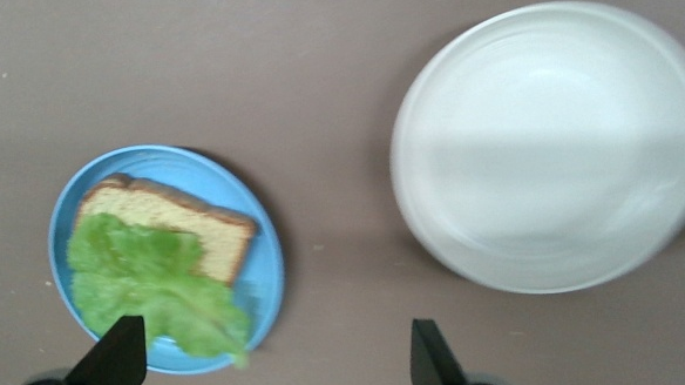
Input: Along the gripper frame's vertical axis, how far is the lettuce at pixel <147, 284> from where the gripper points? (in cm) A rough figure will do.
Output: Down by 6 centimetres.
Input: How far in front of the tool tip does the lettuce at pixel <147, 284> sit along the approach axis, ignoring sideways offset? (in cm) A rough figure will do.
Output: 19 centimetres.
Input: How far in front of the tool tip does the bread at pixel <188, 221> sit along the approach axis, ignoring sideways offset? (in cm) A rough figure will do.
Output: 19 centimetres.
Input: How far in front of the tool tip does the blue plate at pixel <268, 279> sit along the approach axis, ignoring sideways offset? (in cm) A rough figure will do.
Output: 19 centimetres.
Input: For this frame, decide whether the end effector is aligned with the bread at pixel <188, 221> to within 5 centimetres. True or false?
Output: False.
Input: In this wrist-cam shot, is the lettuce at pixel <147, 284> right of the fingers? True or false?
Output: False.
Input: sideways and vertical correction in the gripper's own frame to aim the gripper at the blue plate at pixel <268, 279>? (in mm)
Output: Left by 23 millimetres and down by 55 millimetres.
